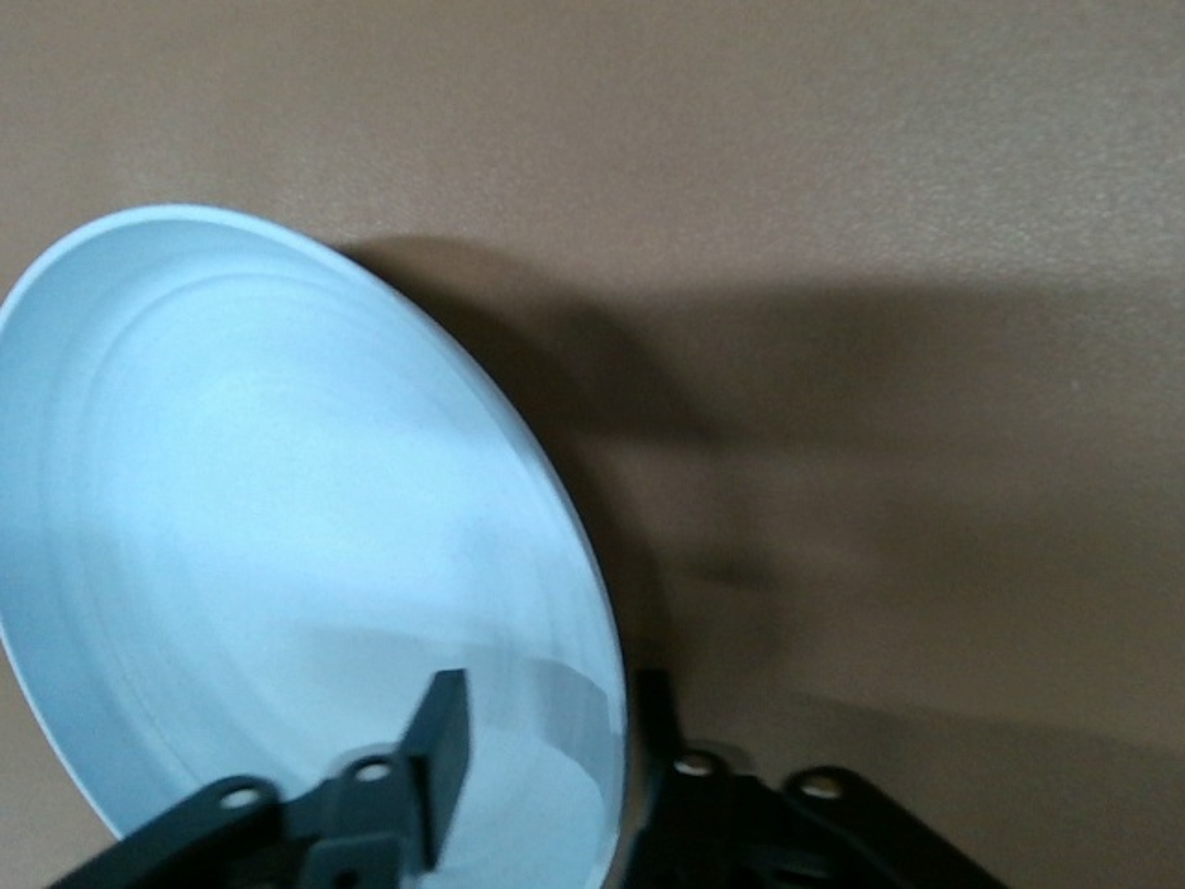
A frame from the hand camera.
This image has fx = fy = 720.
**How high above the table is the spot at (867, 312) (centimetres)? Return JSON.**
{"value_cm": 0.0}

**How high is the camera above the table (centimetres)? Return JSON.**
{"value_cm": 14.4}

